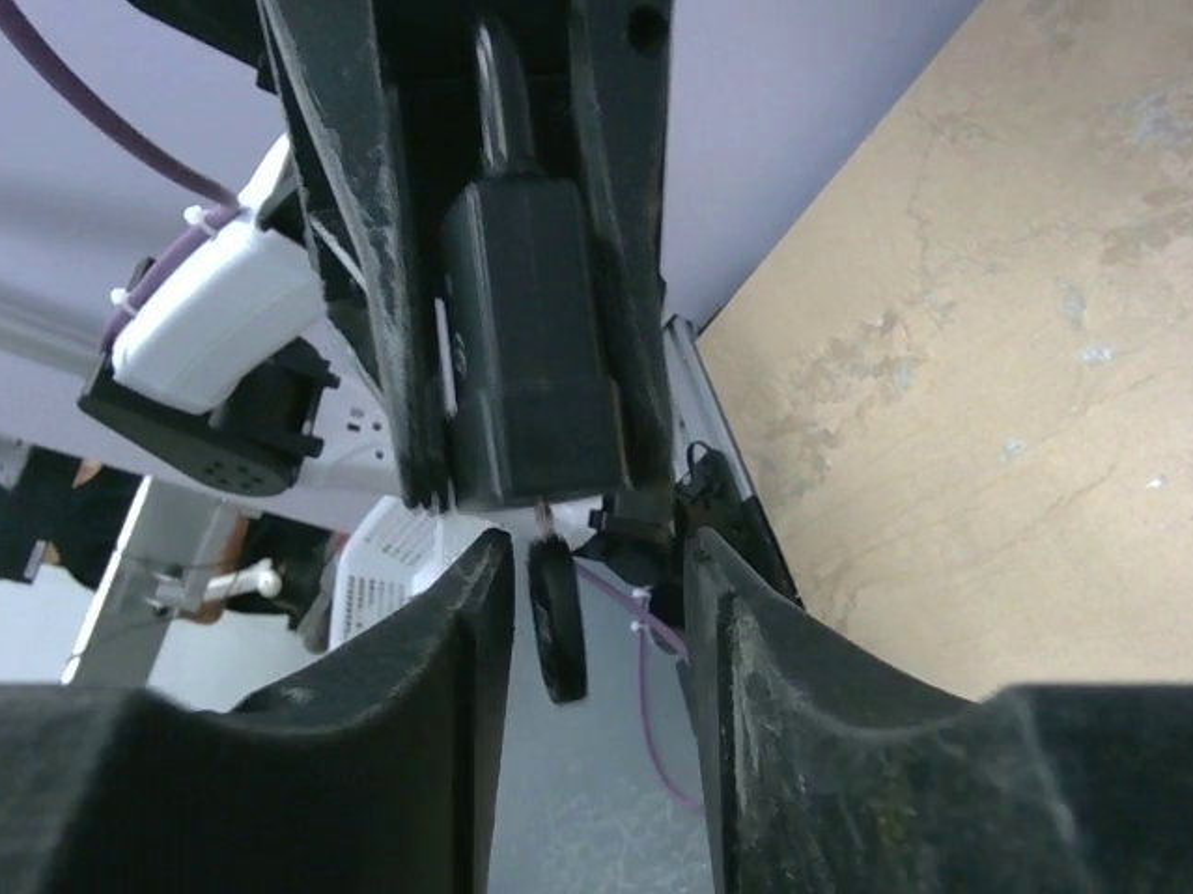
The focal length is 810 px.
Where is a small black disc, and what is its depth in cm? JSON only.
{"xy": [559, 629], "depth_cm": 12.7}
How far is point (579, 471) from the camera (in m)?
0.115
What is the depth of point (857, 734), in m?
0.050
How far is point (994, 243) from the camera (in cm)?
54.5
